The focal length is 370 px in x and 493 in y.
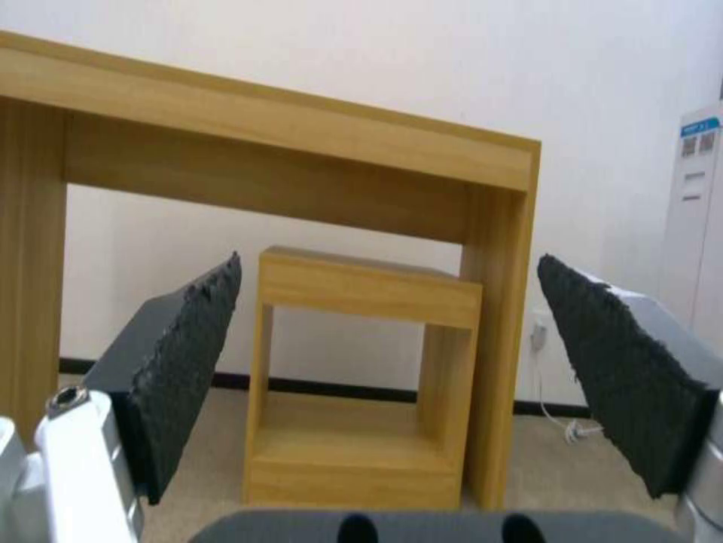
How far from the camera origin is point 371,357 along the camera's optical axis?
154.0 centimetres

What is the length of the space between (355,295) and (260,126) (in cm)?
37.8

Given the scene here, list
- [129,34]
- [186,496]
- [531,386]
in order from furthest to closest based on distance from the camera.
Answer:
[531,386]
[129,34]
[186,496]

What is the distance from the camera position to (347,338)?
1.52 m

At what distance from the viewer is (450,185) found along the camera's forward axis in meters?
1.22

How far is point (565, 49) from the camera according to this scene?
5.154 feet

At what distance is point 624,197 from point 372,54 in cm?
124.9

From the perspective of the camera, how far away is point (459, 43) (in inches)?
59.27

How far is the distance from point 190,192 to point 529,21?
144.9 cm

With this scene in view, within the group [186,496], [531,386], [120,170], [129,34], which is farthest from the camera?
[531,386]

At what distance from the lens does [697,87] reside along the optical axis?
5.535 ft

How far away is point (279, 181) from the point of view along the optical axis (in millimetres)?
1154

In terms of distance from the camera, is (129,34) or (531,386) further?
(531,386)

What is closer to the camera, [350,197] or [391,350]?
[350,197]

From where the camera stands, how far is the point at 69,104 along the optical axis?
778mm

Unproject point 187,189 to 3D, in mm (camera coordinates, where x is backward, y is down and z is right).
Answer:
(-1124, -196, -544)

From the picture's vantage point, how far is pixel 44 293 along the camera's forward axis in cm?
106.3

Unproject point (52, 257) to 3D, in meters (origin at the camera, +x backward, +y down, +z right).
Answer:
(-1.083, -0.038, -0.933)

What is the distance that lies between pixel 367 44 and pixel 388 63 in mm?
101

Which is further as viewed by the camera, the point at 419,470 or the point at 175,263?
the point at 175,263

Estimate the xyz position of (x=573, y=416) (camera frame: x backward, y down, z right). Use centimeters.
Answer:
(-170.1, 50.1, 98.5)

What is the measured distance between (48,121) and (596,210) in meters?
2.05

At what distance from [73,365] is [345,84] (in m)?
1.32
